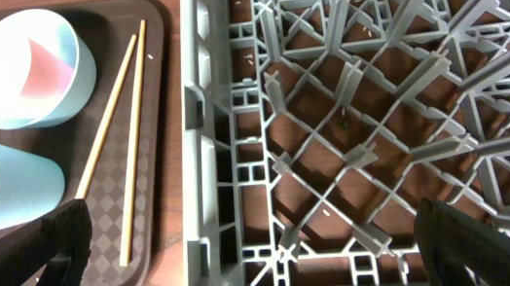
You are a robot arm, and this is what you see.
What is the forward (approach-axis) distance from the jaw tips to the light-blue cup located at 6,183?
0.118 metres
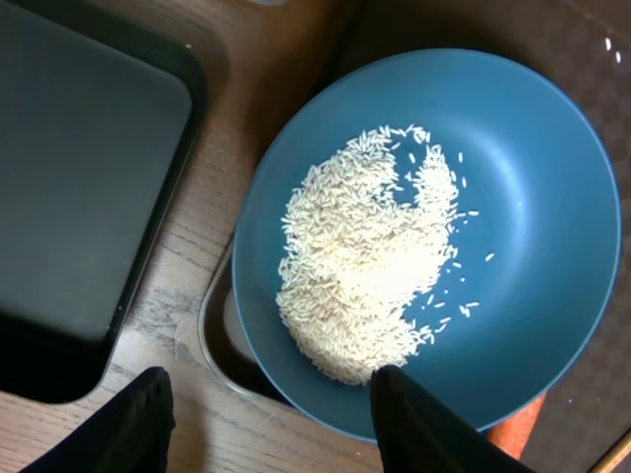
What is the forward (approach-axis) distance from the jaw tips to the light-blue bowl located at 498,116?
0.159 metres
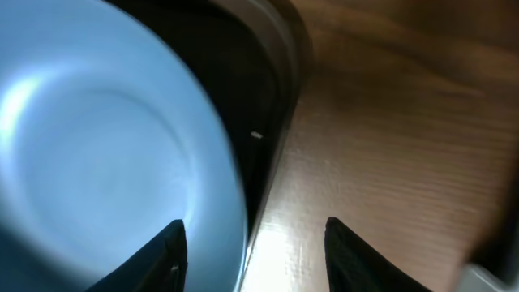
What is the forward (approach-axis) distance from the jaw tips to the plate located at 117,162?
0.073 metres
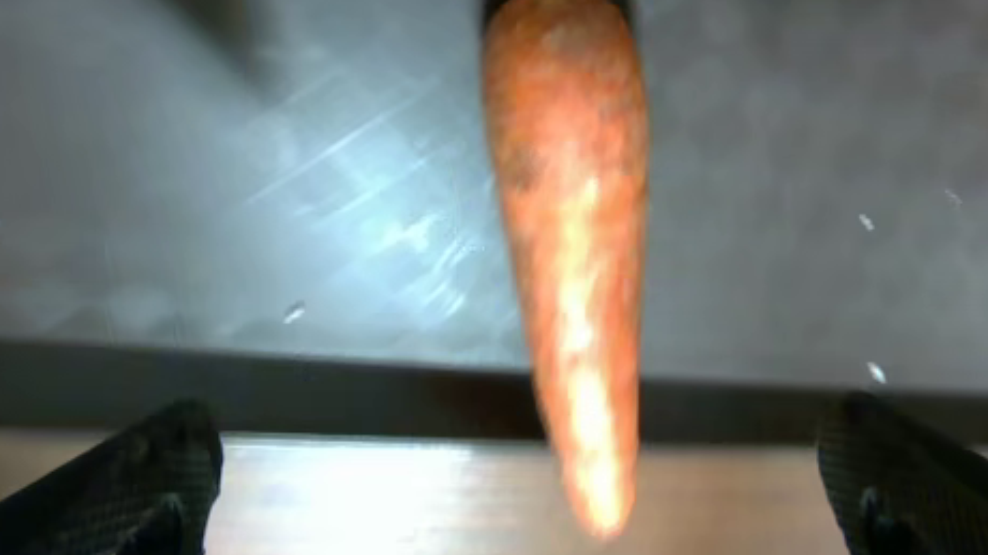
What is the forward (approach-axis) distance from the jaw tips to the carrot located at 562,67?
0.032 metres
